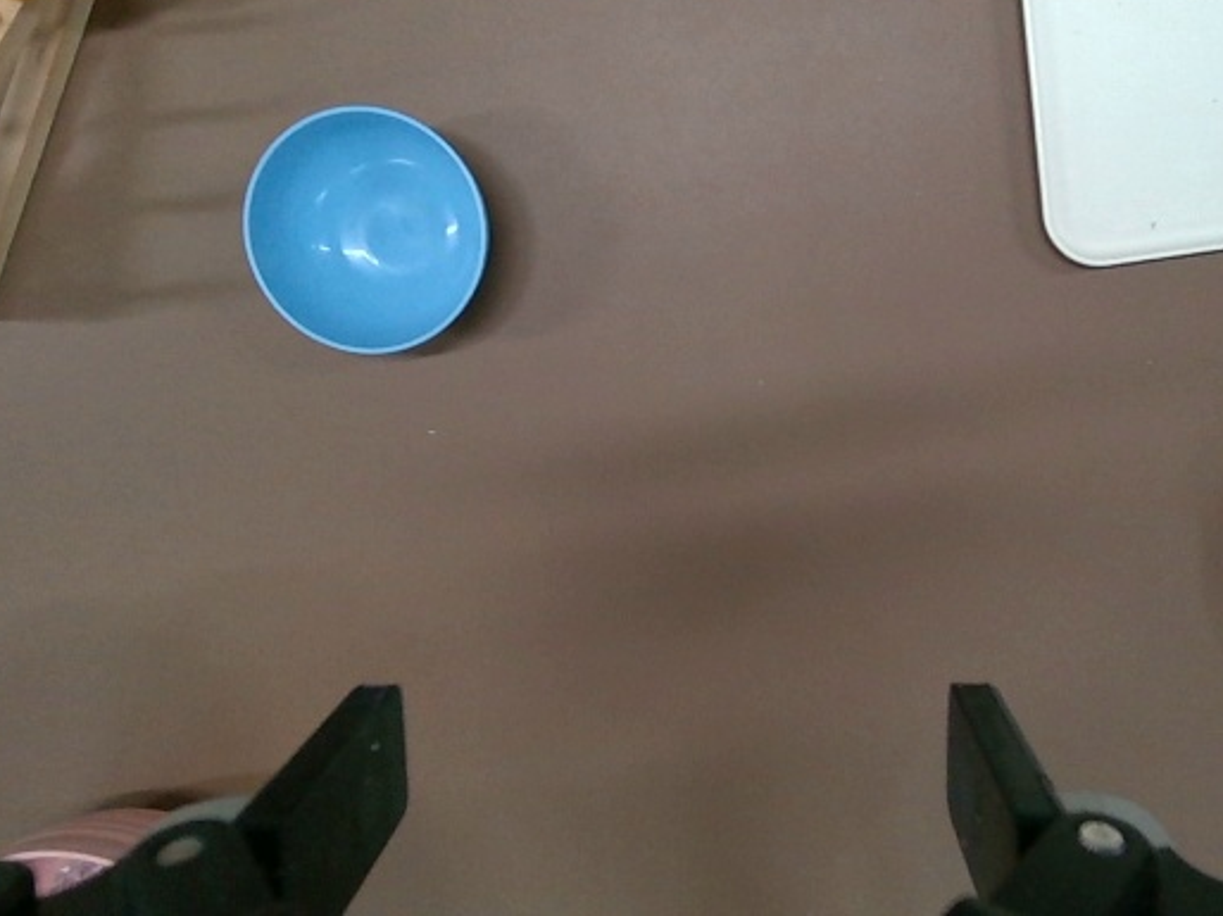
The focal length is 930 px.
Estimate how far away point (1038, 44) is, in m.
0.53
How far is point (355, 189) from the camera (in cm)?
54.5
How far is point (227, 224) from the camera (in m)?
0.56
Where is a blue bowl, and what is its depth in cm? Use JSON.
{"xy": [362, 208], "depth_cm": 54.8}
